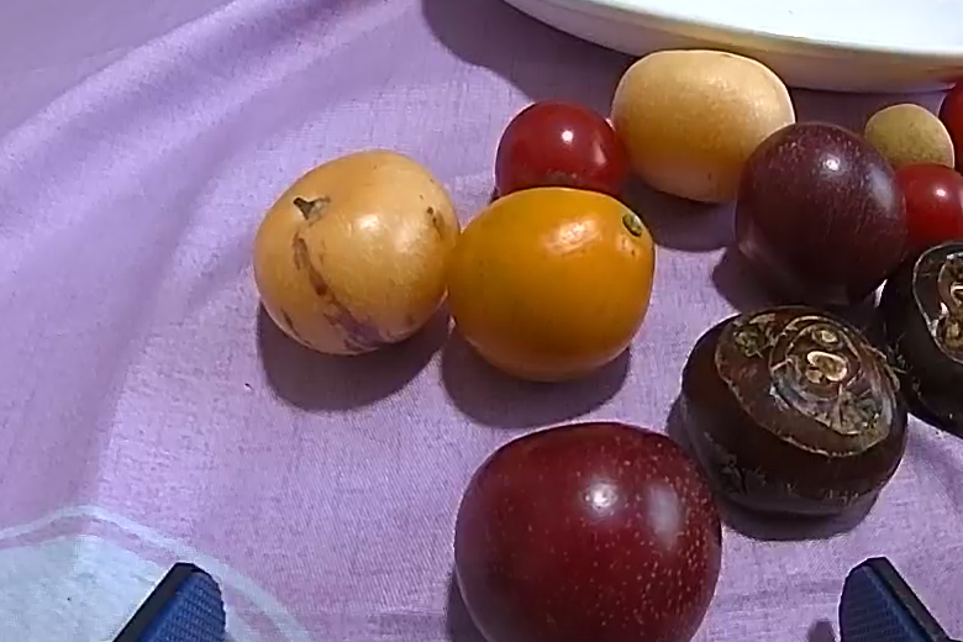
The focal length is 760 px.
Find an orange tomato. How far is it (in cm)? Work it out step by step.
Position in the image: (554, 266)
Opposite edges: (448, 284), (651, 284)
Size in pixels = 651 − 448 = 203 px
Real size ≈ 3.7 cm
Depth = focal length × real size / size in pixels = 760 × 3.7 / 203 = 13.9 cm
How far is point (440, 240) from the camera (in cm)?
14.5
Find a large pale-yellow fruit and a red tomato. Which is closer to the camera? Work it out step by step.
Large pale-yellow fruit: pixel (356, 243), depth ≈ 13.7 cm
Red tomato: pixel (554, 143), depth ≈ 16.5 cm
Compare the depths: 13.7 < 16.5
Closer to the camera: large pale-yellow fruit
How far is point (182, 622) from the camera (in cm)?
9.6
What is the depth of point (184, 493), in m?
0.14
